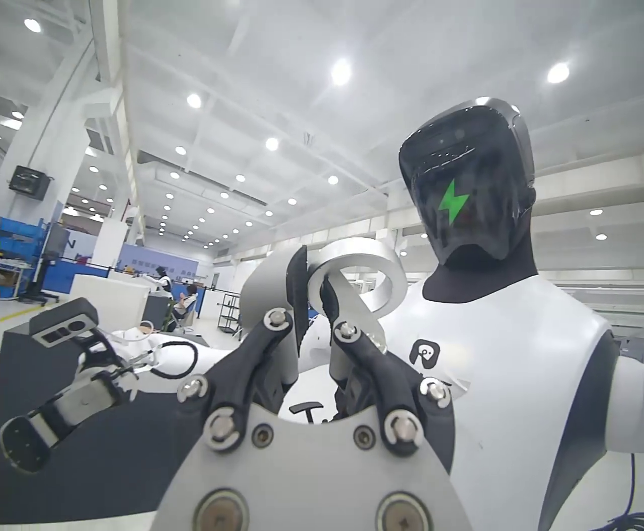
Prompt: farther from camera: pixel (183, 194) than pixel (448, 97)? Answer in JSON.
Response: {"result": true}

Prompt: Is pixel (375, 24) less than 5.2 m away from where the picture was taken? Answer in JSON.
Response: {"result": true}

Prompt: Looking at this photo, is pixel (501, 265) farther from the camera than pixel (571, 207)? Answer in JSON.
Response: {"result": false}

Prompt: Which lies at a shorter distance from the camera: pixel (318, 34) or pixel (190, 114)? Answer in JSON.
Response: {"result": "pixel (318, 34)"}

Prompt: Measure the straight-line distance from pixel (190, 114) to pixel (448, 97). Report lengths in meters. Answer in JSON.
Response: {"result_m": 4.99}

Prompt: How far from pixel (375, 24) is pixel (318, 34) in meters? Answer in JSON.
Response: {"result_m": 0.79}

